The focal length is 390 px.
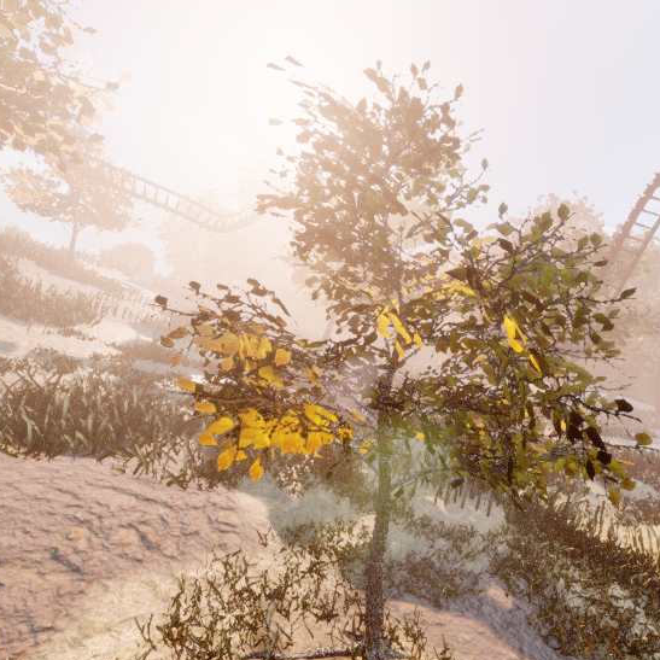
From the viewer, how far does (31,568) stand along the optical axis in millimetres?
5652

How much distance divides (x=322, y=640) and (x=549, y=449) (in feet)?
13.9

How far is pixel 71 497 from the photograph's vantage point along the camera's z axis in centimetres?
728

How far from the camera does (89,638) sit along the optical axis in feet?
16.4

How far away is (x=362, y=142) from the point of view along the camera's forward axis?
5049 mm

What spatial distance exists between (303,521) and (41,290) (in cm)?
2682

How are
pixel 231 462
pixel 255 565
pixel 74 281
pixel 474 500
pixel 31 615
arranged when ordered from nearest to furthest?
pixel 231 462
pixel 31 615
pixel 255 565
pixel 474 500
pixel 74 281

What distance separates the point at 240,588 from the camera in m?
6.47

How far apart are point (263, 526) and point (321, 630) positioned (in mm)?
2677

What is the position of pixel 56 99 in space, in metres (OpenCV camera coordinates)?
(-10.96, -9.28, 15.30)

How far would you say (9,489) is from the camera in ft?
22.8

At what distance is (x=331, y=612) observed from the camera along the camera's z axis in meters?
6.13

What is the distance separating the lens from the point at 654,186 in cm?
2449

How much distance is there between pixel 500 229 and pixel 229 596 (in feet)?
21.6

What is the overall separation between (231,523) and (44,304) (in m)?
21.0

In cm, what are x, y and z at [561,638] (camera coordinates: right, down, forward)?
(373, 495, 633)

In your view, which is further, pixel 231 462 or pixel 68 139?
pixel 68 139

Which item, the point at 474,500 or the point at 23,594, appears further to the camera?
the point at 474,500

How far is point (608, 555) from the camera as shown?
10.7m

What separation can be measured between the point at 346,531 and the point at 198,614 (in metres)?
3.92

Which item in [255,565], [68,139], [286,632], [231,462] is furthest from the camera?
[68,139]

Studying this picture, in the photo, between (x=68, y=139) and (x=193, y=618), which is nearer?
(x=193, y=618)

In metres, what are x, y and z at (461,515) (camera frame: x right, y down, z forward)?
(3.70, 5.18, 10.98)
